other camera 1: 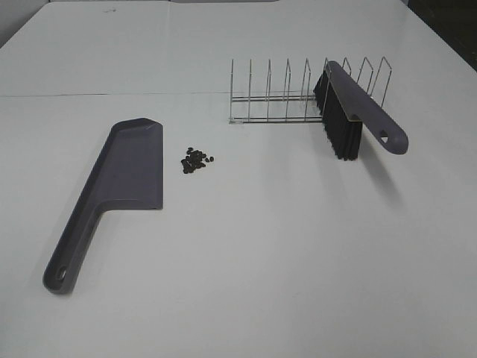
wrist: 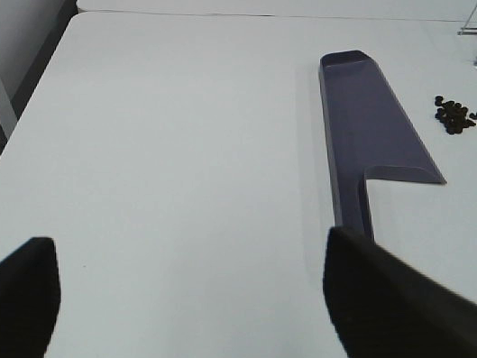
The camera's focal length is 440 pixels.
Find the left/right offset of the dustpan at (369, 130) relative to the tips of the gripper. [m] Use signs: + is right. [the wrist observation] +0.212
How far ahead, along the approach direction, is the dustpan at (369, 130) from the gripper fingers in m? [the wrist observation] 0.375
